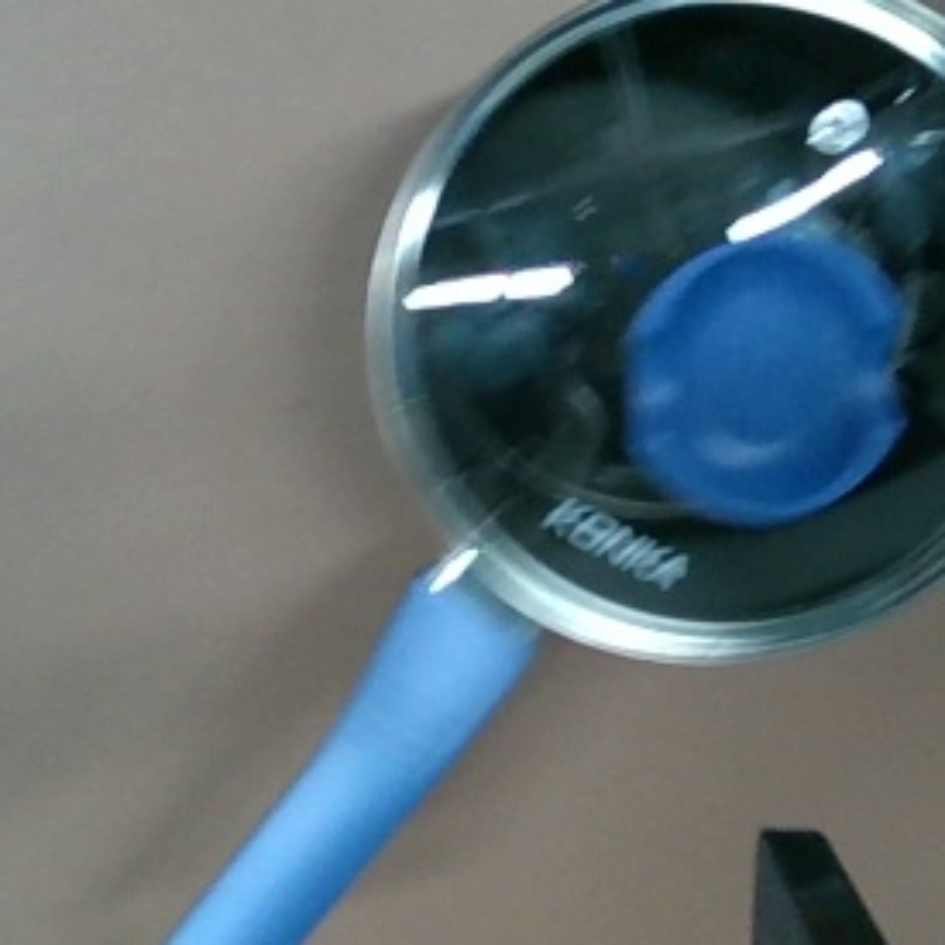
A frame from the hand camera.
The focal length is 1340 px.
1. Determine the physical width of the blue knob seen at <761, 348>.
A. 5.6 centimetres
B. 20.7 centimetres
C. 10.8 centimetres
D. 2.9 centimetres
A. 5.6 centimetres
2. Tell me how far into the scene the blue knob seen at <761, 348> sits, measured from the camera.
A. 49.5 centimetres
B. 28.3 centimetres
B. 28.3 centimetres
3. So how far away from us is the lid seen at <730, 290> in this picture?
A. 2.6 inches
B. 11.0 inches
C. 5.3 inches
B. 11.0 inches
